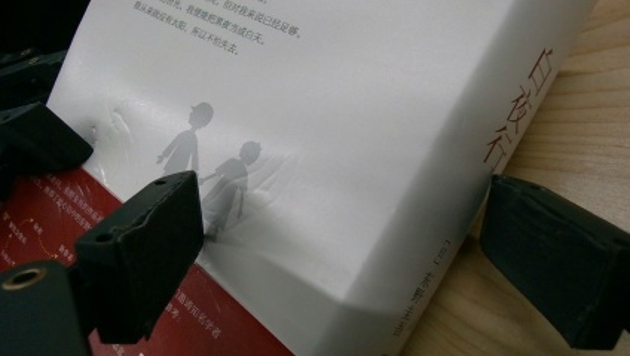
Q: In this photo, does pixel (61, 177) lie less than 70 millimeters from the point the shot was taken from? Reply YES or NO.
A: NO
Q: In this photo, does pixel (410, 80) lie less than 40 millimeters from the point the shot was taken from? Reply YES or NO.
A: NO
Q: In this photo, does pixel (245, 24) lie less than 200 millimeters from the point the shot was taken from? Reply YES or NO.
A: YES
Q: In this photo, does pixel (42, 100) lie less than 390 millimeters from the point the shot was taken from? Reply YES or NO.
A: YES
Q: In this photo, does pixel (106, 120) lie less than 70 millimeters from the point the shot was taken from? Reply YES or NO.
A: NO
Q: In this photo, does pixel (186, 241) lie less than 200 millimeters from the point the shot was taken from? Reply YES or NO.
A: YES
